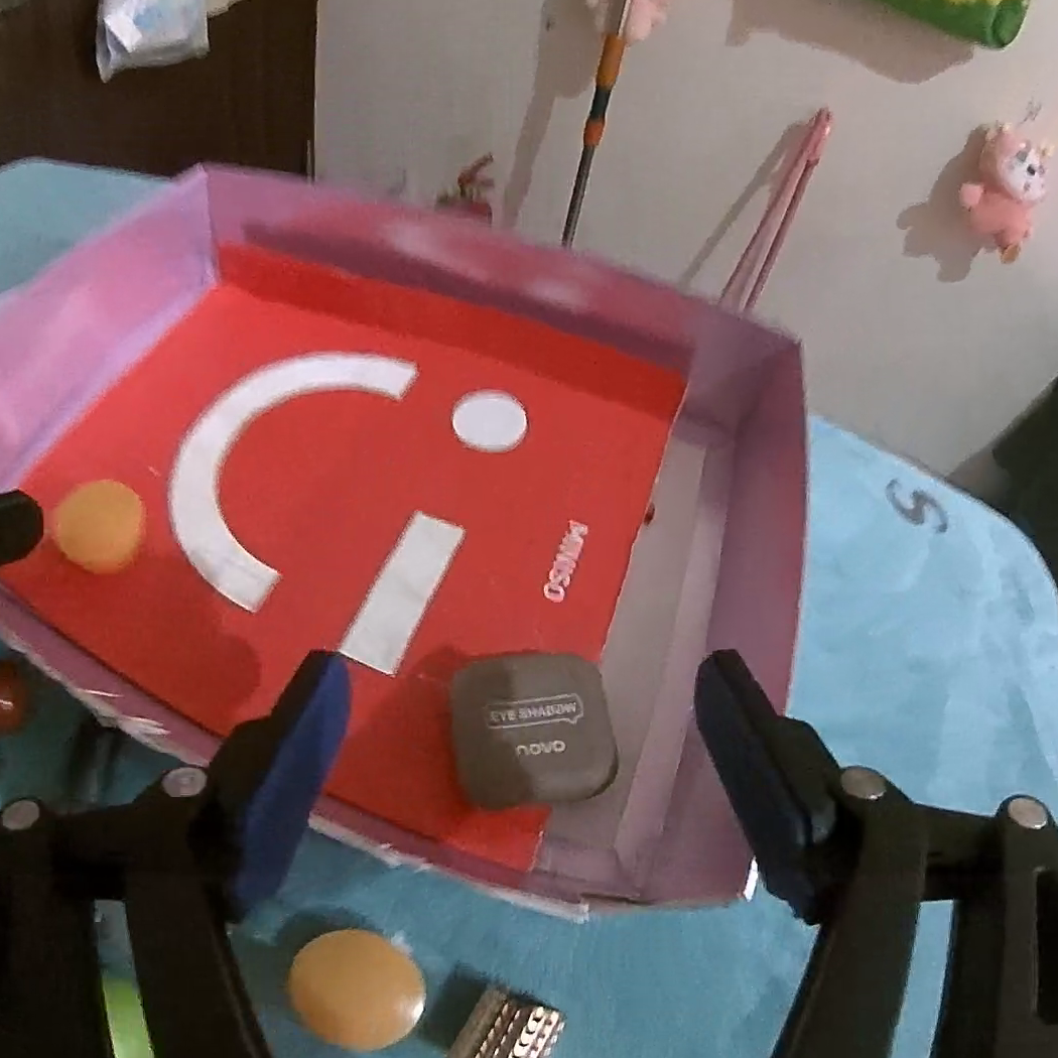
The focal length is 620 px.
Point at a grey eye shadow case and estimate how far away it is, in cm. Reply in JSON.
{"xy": [531, 726], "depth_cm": 17.4}
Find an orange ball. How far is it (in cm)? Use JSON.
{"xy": [97, 524], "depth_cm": 18.8}
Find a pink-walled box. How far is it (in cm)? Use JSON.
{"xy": [752, 567], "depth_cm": 20.5}
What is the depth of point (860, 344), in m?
1.15
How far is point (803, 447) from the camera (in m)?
0.20
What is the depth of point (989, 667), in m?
0.23
